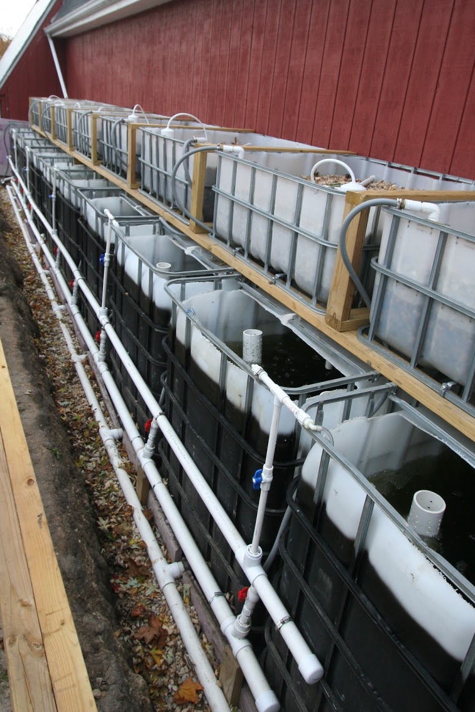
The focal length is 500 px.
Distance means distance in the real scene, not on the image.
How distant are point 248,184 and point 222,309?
848mm

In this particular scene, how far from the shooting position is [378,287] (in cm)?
214

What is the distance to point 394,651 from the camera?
1683 mm

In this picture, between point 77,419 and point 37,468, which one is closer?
point 37,468

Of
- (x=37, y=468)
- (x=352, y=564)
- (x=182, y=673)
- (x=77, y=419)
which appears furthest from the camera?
(x=77, y=419)

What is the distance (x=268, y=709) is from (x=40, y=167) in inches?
329

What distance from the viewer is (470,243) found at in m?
1.72

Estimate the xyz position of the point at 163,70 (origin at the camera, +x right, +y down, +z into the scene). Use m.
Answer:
(-1.23, -4.73, 7.71)

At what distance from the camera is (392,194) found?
2112mm

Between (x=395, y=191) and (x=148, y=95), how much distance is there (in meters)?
7.80

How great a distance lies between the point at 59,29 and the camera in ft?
44.4

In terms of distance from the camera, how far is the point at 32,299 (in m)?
7.63

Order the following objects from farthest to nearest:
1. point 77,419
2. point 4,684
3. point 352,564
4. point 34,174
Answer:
point 34,174 → point 77,419 → point 4,684 → point 352,564

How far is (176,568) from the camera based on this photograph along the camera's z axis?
343 cm

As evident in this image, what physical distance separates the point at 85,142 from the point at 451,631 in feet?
24.2

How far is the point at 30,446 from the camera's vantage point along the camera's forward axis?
12.9 ft

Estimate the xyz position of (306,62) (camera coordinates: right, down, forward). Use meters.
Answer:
(0.66, -2.80, 4.46)

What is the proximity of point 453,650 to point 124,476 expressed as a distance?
309 centimetres

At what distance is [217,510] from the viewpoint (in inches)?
110

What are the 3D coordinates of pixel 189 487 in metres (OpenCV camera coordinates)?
(-0.32, 0.86, 3.41)

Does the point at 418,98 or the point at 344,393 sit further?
the point at 418,98

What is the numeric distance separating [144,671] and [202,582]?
676 mm

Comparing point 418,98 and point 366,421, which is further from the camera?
point 418,98
